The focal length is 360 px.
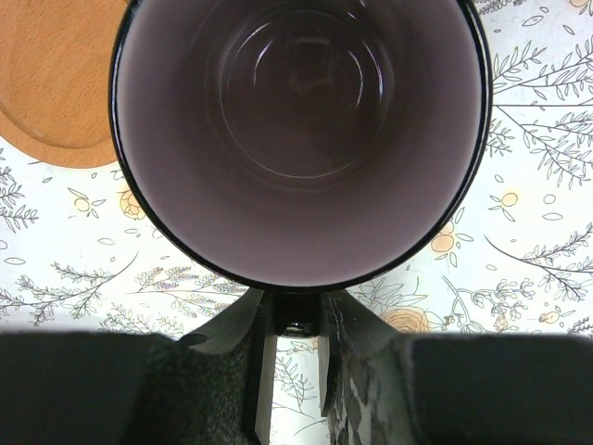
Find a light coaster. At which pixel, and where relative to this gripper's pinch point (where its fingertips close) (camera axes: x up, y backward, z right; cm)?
(51, 83), offset (8.4, -1.6, -11.4)

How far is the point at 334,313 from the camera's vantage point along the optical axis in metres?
0.091

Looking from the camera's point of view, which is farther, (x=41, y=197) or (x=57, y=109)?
(x=41, y=197)

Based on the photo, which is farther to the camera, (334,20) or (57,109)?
(57,109)

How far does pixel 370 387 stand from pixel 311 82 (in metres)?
0.141

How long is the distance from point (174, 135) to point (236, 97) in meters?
0.061

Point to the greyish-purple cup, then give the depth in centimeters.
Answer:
(296, 121), 16.5 centimeters

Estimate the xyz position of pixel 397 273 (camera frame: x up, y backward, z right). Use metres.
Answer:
(-0.028, -0.213, 0.058)

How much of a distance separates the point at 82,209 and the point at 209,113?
10.5 centimetres

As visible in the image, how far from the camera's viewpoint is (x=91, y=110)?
0.556 feet

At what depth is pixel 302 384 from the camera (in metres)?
0.242

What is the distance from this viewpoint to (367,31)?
14.3 cm

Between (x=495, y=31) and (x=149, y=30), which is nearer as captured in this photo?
(x=149, y=30)

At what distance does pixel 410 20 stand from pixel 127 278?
0.192m

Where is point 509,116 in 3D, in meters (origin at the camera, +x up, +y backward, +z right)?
(0.056, -0.181, 0.105)

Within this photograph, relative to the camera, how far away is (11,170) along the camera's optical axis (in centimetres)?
18.6

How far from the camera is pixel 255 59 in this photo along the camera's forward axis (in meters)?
0.155

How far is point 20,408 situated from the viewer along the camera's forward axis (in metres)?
0.030

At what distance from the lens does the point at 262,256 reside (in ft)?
0.337
